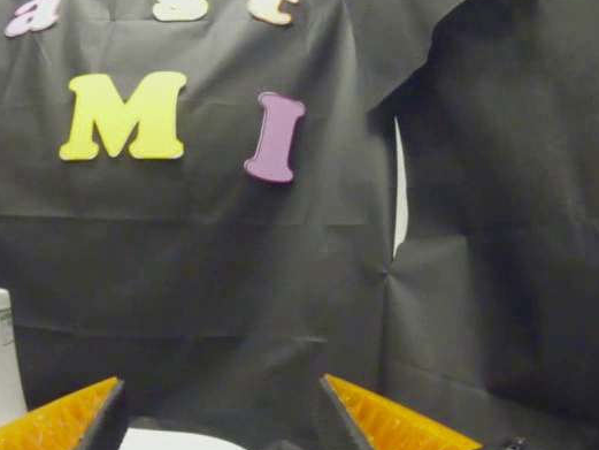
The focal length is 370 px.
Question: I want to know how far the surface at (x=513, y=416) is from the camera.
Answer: About 52.5 cm

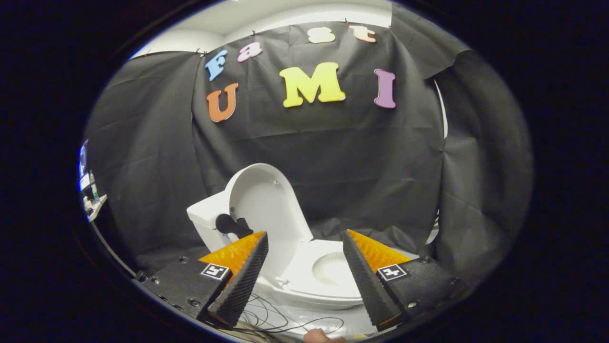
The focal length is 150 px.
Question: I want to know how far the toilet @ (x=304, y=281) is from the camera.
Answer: About 38.5 cm

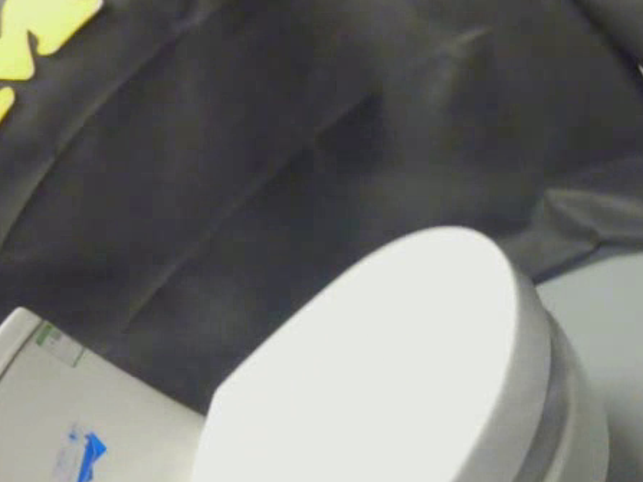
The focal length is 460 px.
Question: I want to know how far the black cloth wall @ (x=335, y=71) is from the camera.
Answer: About 88.4 cm

